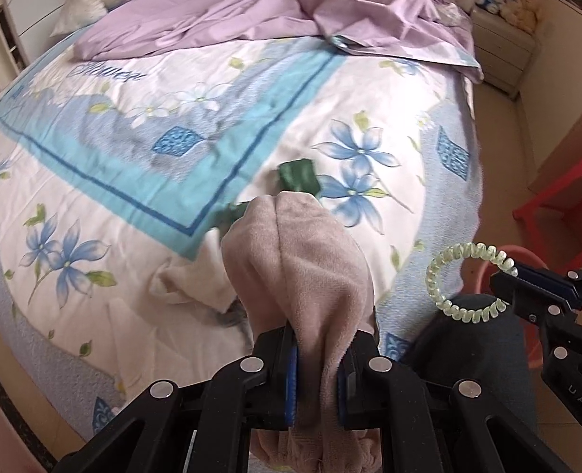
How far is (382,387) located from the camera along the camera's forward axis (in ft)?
0.23

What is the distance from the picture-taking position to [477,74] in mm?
634

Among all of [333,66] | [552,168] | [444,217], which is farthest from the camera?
[552,168]

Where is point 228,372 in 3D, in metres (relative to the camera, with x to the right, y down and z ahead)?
(-0.018, 0.038, 0.075)

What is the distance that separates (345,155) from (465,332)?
29.0 cm

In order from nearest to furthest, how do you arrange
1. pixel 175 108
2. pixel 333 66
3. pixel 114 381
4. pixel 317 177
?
pixel 114 381
pixel 317 177
pixel 175 108
pixel 333 66

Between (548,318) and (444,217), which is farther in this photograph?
(444,217)

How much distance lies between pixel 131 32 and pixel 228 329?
36.96 inches

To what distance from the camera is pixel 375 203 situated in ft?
1.25

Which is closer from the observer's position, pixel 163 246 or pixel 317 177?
pixel 163 246

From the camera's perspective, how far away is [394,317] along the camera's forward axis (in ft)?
1.11

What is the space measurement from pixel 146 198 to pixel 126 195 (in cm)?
4.0

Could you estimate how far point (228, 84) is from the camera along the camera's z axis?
52.9cm

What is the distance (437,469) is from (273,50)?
75.0 centimetres

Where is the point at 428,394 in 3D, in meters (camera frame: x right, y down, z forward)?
(0.037, 0.044, 0.065)

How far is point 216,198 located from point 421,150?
0.36 metres

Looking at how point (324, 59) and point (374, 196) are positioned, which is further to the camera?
point (324, 59)

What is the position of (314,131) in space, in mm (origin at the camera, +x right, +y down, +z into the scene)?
(35, -166, 440)

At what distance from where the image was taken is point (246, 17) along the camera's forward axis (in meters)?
0.64

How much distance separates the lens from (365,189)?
15.23 inches

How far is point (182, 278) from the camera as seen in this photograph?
0.30 meters

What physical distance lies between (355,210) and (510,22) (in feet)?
5.79

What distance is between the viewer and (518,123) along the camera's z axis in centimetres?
111.5
